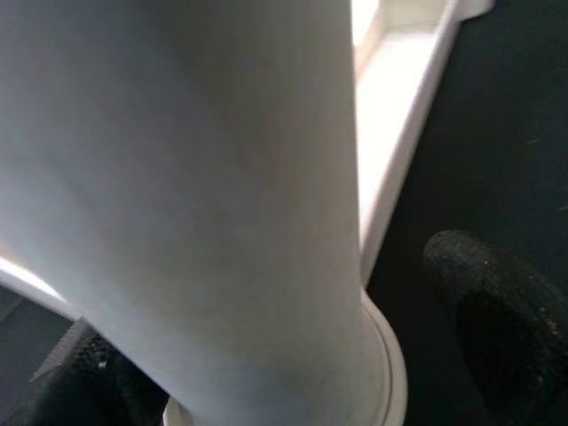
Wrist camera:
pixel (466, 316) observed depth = 8 cm
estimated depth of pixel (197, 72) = 4 cm
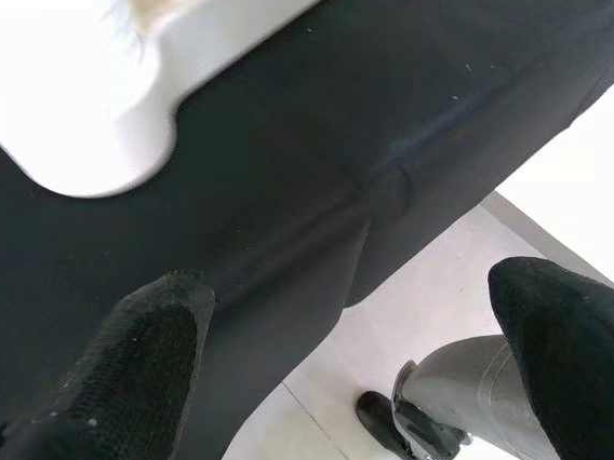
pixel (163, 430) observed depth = 7 cm
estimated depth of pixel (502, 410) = 34 cm
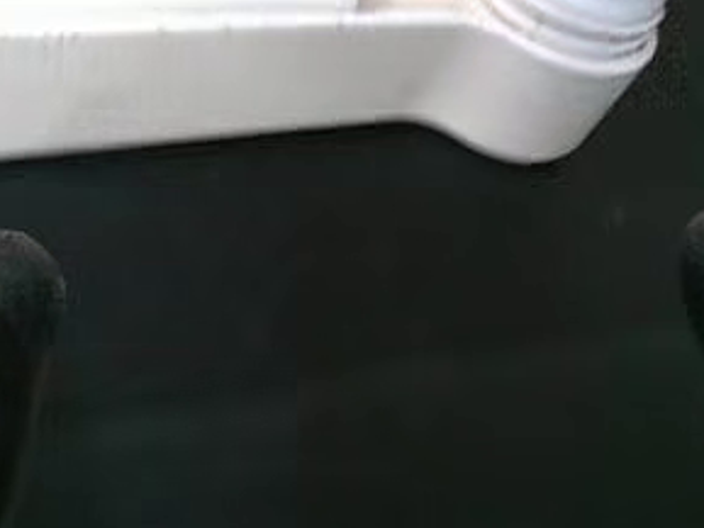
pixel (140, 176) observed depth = 23 cm
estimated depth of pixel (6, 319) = 9 cm
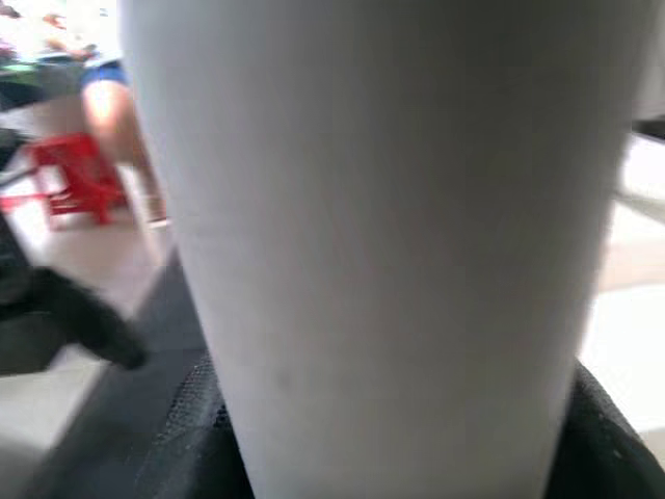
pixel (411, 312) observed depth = 5 cm
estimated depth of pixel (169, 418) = 6 cm
